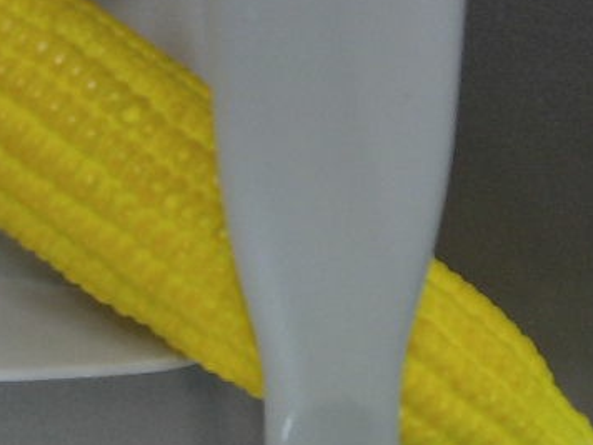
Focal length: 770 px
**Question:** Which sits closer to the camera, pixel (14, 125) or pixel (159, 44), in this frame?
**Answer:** pixel (14, 125)

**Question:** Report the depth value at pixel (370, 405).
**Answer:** 137 mm

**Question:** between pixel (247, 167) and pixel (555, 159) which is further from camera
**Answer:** pixel (555, 159)

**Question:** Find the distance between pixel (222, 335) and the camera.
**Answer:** 146 mm

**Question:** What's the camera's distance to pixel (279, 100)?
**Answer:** 129 mm

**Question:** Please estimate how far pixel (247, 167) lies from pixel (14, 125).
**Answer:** 49 mm

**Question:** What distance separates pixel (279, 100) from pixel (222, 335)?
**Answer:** 46 mm

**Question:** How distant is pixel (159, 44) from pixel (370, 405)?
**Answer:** 106 mm

